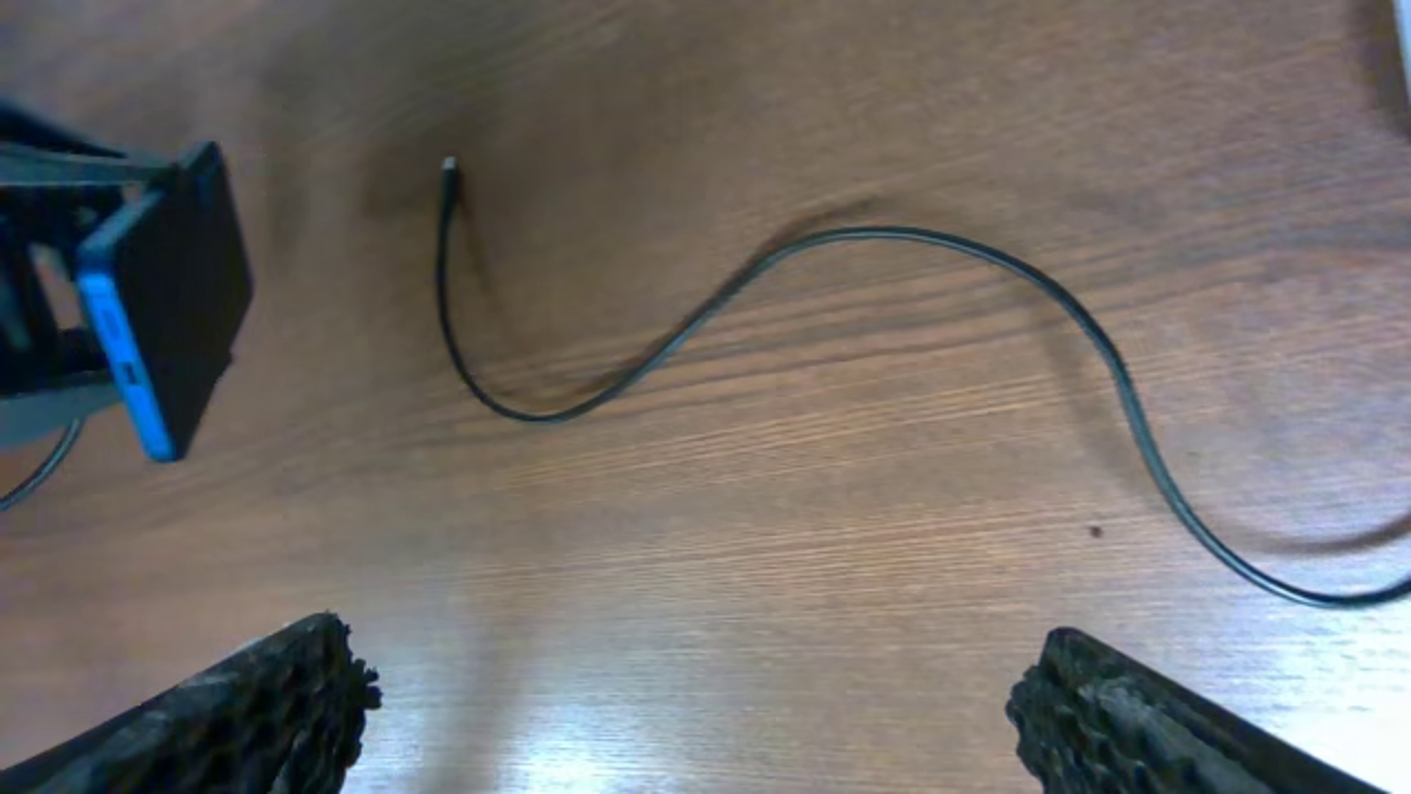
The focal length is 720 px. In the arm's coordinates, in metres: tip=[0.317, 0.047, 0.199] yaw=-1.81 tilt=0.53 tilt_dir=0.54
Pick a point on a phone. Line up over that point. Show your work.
Phone: pixel (164, 283)
Spot straight below the gripper: (898, 454)
Error right in the picture ≈ -0.227 m
Error up in the picture ≈ 0.062 m
Picture right, in the arm's axes = (cos(yaw), sin(yaw)) = (cos(-1.81), sin(-1.81)) = (-0.237, -0.972)
Picture up, in the arm's axes = (-sin(yaw), cos(yaw)) = (0.972, -0.237)
Move = error right * picture right + error up * picture up = -0.227 * (-0.237, -0.972) + 0.062 * (0.972, -0.237) = (0.114, 0.206) m
Goal = tip + move = (0.317, 0.047) + (0.114, 0.206) = (0.431, 0.253) m
Distance to move = sqrt(0.114^2 + 0.206^2) = 0.235 m
Already lined up (within 0.02 m)? 0.235 >= 0.02, so no
